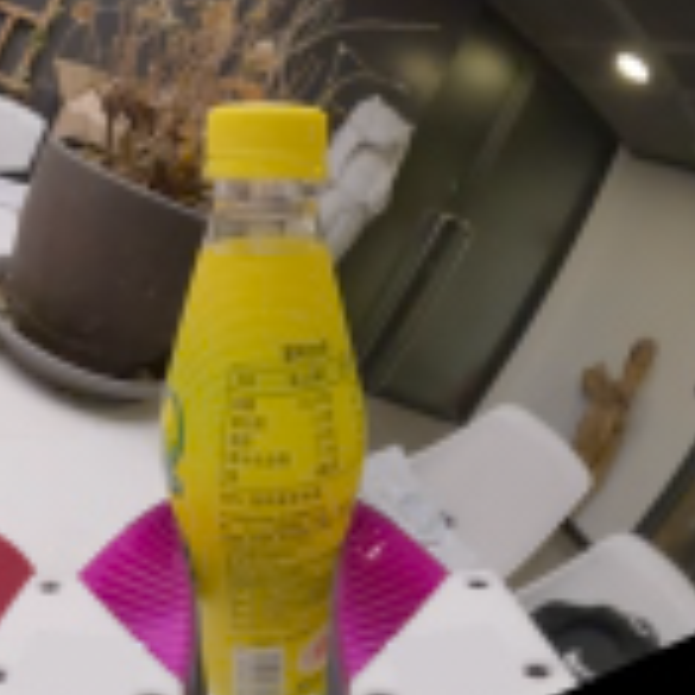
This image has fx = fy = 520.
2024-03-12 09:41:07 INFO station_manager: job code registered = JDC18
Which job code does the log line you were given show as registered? JDC18
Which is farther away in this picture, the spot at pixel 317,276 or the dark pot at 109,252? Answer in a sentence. The dark pot at 109,252 is further.
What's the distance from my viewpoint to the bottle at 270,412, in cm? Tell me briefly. Roughly 10.5 centimeters.
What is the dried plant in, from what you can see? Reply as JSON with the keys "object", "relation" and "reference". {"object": "dried plant", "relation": "in", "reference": "dark pot"}
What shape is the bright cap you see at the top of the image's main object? It is a short cylinder.
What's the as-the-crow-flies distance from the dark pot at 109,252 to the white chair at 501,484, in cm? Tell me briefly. 103.7 centimeters or so.
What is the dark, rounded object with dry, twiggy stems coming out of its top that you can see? a plant pot
